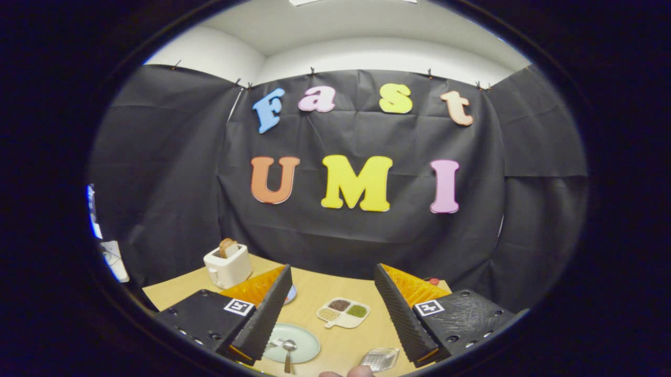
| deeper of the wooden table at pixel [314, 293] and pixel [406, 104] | Pixel [406, 104] |
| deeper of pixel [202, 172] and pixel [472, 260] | Pixel [202, 172] |
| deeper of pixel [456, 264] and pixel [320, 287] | Pixel [456, 264] |
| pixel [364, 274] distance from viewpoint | 80.6 cm |
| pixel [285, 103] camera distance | 86.8 cm |
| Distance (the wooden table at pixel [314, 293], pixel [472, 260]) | 91.7 cm |
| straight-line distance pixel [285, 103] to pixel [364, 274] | 122.6 cm |
